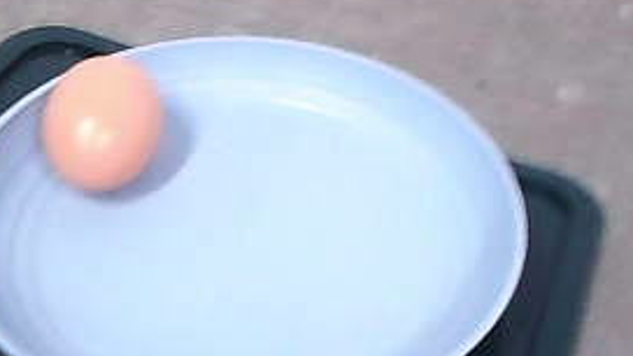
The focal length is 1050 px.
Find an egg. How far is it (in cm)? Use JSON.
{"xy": [103, 112], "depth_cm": 38.4}
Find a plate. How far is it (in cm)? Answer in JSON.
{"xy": [319, 222], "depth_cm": 40.0}
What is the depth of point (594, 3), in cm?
55.3
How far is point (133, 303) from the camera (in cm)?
36.4
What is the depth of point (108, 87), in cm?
39.0
